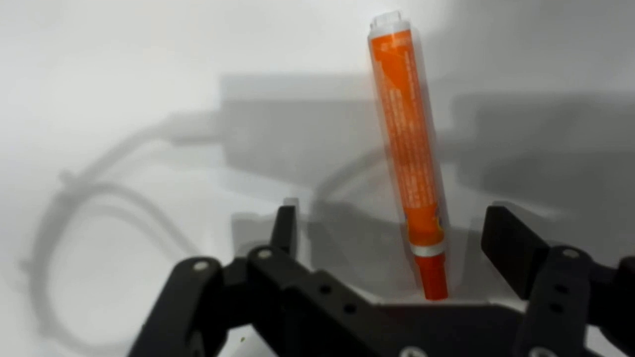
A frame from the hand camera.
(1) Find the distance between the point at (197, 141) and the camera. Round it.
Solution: 17 centimeters
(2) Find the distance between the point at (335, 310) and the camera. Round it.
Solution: 8 centimeters
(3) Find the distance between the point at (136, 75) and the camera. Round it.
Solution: 16 centimeters
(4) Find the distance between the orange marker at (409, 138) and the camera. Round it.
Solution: 16 centimeters
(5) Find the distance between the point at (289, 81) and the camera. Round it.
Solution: 16 centimeters
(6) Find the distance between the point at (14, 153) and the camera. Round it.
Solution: 18 centimeters
